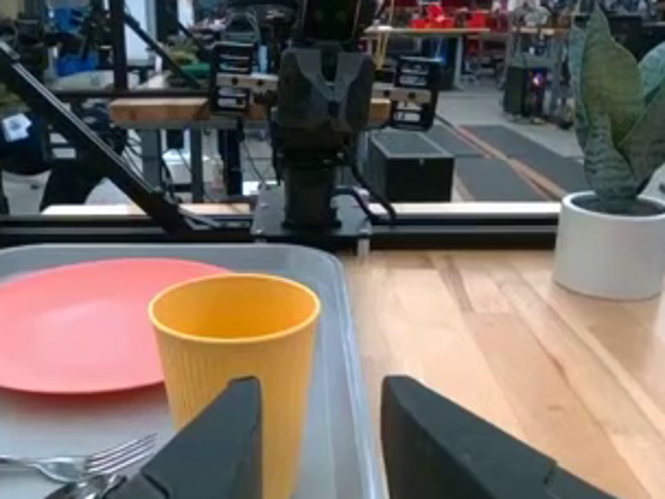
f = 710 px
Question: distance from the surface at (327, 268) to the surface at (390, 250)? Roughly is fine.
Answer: ~0.13 m

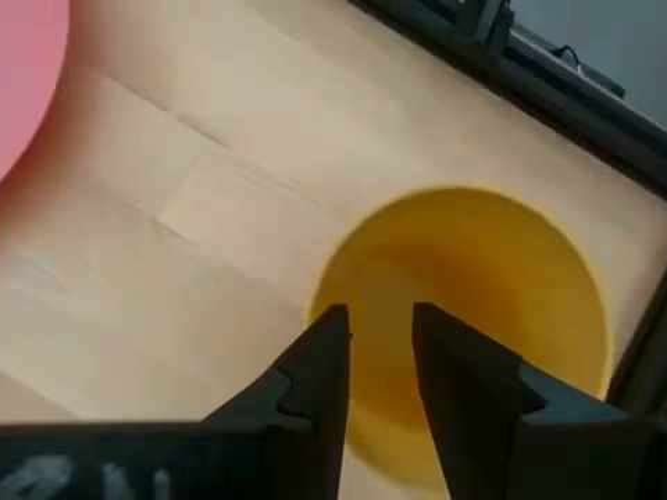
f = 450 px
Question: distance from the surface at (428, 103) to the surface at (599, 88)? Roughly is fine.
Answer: ~0.09 m

